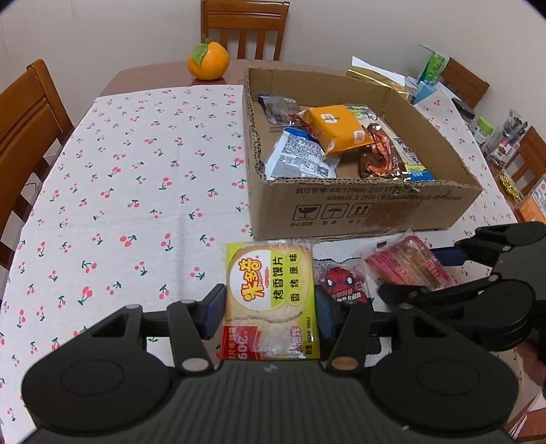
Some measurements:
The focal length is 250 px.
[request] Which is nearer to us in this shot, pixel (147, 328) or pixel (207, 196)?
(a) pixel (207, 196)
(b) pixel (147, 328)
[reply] b
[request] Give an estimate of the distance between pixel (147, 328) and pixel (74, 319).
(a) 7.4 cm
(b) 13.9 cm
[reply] b
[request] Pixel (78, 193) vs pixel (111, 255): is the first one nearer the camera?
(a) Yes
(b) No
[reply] b
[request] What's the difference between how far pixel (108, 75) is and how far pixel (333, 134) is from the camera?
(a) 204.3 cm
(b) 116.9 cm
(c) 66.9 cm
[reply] c
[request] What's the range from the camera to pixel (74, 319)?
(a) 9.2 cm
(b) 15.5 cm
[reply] b
